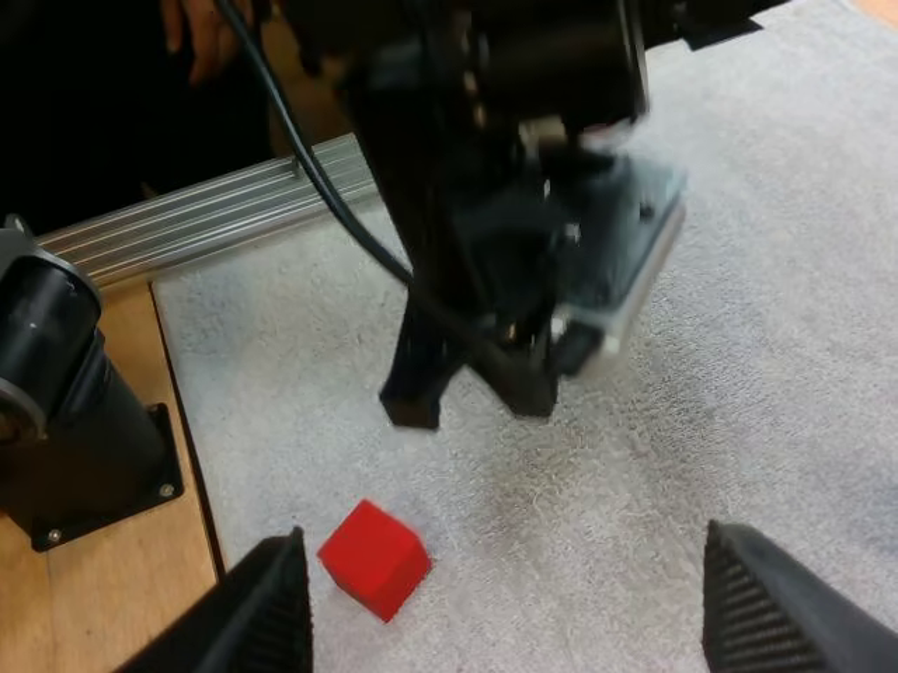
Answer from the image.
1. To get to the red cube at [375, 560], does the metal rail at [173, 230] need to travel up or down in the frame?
Down
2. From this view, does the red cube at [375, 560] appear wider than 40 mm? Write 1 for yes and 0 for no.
1
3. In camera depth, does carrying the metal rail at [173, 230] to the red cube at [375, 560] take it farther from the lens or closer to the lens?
Closer
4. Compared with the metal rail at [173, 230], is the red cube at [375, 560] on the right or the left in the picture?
Right
